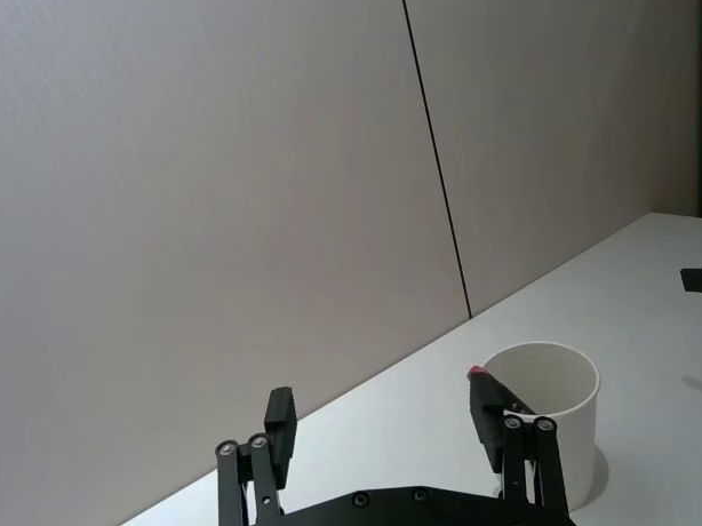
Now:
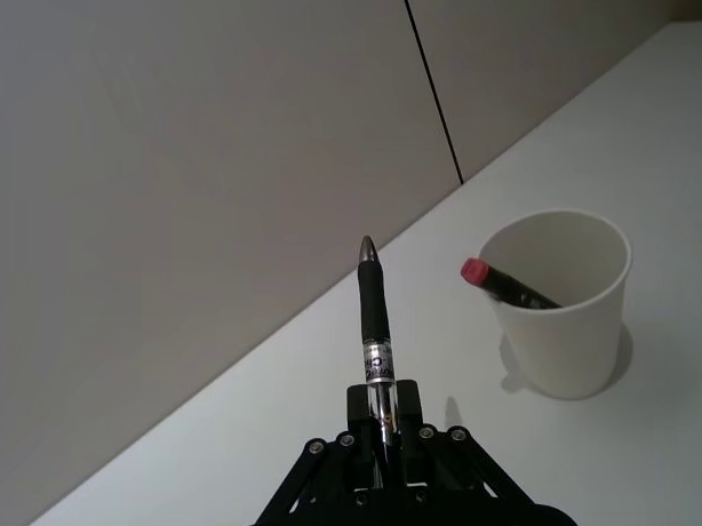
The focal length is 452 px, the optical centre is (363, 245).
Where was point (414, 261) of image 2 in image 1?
[425, 376]
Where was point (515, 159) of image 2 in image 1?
[517, 303]
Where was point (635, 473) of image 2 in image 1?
out of view
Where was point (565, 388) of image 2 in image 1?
out of view
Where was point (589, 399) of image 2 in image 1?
out of view
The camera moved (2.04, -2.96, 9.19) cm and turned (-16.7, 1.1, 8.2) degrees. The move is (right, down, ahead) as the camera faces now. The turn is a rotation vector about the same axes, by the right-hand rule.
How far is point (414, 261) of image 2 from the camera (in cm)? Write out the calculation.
In image 1: (425, 376)
Lens distortion: small
Corrected for the turn = (425, 376) rotated by (16.7, -1.1, -8.2) degrees = (422, 232)
Shift in y = 232 − 261 = -29 px
Pixels from centre = 232 − 245 = -13 px
Depth = (focal length × move down − pixels from centre × move ahead) / shift = (452 × (-2.96) − (-13) × 9.19) / (-29) = (-1337.92 − (-119.47)) / (-29) = -1218.45 / (-29) = 42.0 cm
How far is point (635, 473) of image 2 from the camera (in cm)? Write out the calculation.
In image 1: out of view, so can't triangulate
Depth ≈ 25.5 cm
